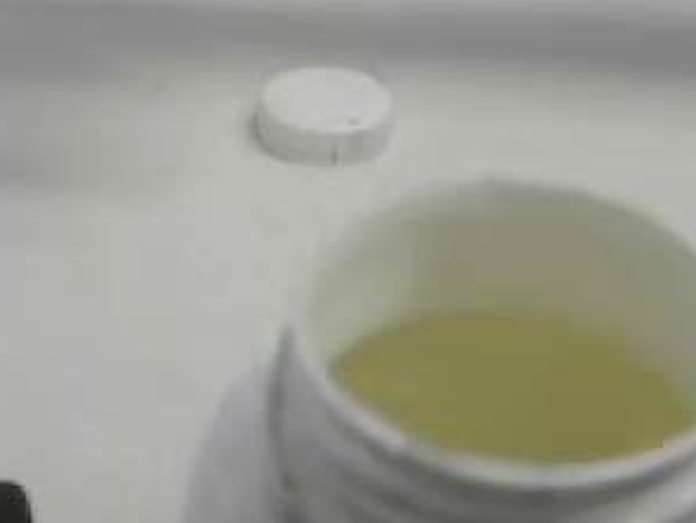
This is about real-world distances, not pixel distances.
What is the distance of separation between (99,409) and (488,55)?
196 millimetres

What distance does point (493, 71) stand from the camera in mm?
362

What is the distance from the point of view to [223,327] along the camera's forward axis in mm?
253

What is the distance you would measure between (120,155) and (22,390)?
93 mm

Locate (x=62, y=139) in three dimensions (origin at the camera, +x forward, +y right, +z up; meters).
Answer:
(0.315, -0.077, 0.033)

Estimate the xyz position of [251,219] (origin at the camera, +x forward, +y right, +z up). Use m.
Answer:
(0.289, -0.024, 0.011)

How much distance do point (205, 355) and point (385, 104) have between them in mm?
112

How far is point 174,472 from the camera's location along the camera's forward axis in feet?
0.713

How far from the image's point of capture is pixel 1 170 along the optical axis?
11.79 inches

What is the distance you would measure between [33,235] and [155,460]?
0.081m

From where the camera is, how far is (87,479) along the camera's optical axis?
216 mm

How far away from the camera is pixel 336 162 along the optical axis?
31.2 centimetres

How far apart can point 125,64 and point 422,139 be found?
9.7 cm

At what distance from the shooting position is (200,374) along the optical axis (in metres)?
0.240

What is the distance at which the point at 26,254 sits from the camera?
27.0 centimetres

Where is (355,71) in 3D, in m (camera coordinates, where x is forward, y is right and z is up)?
(0.351, 0.002, 0.058)

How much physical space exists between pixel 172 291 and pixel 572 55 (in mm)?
178

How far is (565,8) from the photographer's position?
1.332 feet
